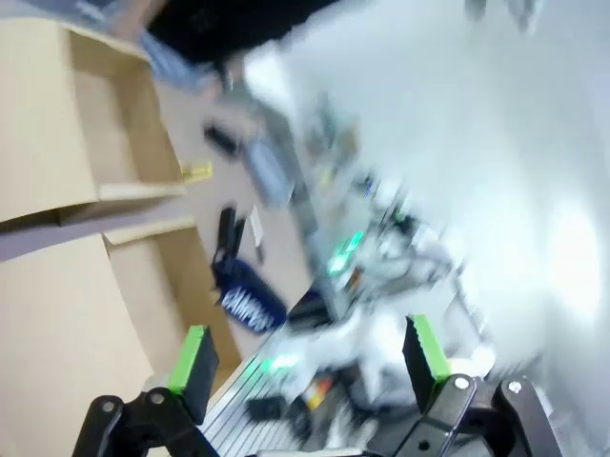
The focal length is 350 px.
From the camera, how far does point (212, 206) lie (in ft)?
2.296

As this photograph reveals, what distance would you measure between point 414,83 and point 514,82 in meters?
1.027

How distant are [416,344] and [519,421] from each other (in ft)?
0.177

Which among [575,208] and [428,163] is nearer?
[575,208]

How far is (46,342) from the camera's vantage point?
0.751 feet

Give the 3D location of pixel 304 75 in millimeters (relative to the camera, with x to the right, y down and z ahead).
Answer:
(-3, -1632, 3327)

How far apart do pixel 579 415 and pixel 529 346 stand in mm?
1033

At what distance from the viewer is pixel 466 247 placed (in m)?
3.203

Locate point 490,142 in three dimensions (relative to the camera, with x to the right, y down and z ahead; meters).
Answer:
(1.837, -0.904, 3.011)

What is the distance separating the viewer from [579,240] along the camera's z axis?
2252 millimetres

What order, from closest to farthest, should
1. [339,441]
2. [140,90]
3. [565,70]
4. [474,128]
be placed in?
[140,90], [339,441], [565,70], [474,128]

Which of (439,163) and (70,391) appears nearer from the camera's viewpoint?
(70,391)

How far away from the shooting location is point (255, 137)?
101.8cm

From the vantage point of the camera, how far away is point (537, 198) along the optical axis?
269.9 cm

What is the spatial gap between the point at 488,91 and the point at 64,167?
12.027 ft

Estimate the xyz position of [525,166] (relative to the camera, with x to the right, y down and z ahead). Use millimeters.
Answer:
(2050, -627, 2721)

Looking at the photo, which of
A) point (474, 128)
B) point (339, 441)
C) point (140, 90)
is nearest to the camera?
point (140, 90)

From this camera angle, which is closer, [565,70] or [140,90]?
[140,90]

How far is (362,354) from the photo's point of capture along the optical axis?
962 millimetres

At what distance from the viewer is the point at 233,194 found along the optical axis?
80.8 centimetres

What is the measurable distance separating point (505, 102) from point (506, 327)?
7.465ft

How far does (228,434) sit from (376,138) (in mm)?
3120

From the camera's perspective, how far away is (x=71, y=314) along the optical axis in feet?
0.846
